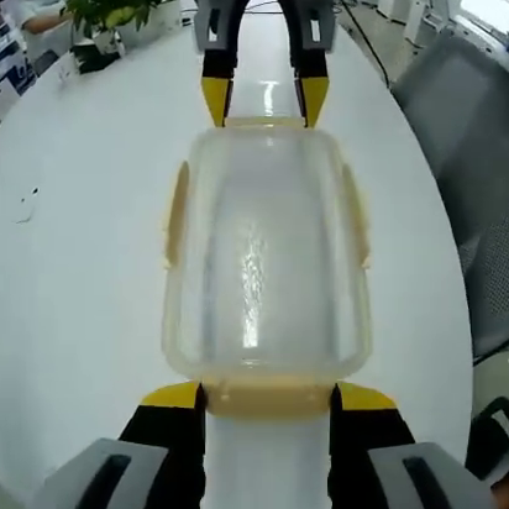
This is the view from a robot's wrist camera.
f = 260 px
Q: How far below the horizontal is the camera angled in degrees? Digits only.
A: 67
